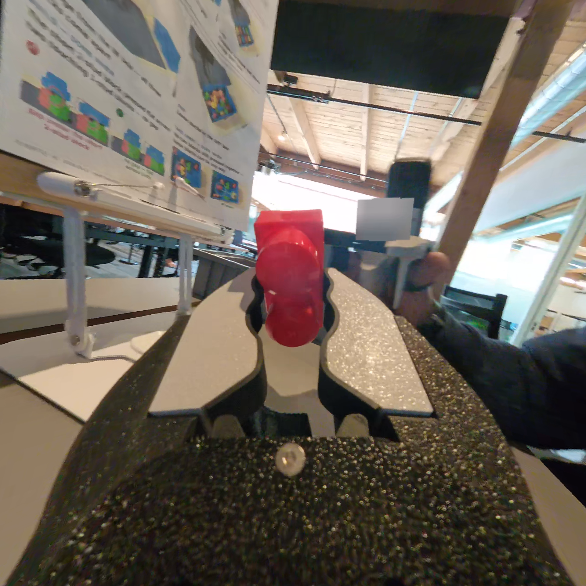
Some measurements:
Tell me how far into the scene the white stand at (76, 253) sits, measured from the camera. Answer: About 21.8 centimeters
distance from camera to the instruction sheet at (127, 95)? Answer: About 21.5 centimeters
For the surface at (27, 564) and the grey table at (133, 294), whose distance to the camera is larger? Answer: The grey table at (133, 294)
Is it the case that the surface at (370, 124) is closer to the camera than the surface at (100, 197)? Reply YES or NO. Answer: NO
